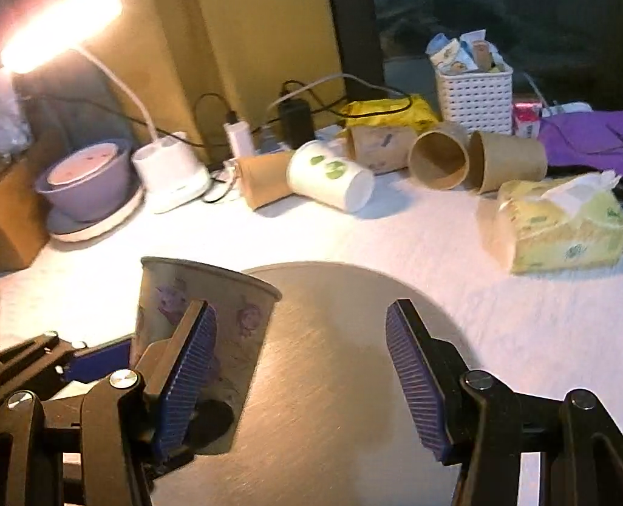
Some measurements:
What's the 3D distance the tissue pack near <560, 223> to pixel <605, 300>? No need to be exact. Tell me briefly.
roughly 8 cm
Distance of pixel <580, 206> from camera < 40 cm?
Yes.
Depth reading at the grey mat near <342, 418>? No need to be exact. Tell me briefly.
24 cm or so.
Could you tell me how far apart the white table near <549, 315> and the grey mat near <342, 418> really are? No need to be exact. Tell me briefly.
It's about 18 cm.
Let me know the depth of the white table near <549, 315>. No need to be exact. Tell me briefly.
The camera is 26 cm from the white table near <549, 315>.
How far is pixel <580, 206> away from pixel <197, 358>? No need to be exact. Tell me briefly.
Around 30 cm, point to point.
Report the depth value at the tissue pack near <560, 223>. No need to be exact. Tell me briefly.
26 cm from the camera.
